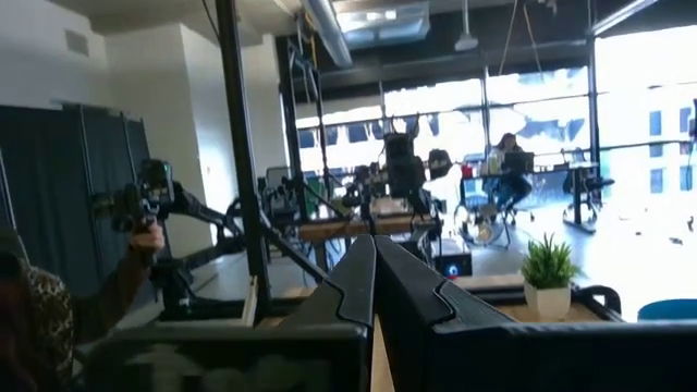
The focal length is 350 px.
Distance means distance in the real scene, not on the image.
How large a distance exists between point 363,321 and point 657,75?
18.508 ft

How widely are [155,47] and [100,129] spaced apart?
1.12 metres

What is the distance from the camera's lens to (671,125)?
413.5 centimetres

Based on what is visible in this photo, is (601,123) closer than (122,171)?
No

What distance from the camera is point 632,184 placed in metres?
4.25

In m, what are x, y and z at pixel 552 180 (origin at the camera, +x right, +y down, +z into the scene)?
(2.530, -0.169, 4.351)

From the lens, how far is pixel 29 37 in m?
2.87

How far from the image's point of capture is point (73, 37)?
3249 mm

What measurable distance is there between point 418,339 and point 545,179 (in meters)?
4.95

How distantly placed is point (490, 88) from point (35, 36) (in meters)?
4.67

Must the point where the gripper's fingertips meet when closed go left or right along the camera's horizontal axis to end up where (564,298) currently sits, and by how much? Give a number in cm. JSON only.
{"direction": "right", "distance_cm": 41.9}

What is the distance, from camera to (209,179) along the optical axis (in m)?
4.02

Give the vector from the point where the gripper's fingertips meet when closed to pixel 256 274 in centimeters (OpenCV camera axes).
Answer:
(-23.0, 17.7, 74.7)

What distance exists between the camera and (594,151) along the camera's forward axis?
4314 mm

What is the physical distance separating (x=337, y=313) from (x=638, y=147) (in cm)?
546.3

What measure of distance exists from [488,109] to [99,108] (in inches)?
168.79

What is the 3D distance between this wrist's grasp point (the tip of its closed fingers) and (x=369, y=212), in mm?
1654

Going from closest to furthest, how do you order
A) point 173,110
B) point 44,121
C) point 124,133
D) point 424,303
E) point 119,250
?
point 424,303
point 44,121
point 119,250
point 124,133
point 173,110

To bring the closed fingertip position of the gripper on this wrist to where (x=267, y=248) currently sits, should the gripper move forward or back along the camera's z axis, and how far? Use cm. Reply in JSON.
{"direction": "forward", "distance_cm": 76.4}

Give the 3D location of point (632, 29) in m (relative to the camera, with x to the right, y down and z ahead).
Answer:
(3.350, -1.929, 4.132)

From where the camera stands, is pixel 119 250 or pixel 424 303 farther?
pixel 119 250

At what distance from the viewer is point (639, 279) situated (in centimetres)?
274.4

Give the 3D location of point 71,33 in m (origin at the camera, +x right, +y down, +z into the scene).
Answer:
(-2.540, -1.478, 3.229)

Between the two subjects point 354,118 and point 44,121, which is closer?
point 44,121

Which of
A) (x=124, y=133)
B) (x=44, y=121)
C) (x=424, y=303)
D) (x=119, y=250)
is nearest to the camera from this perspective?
(x=424, y=303)

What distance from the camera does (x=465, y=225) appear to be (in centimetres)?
398.1

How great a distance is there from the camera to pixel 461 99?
4555mm
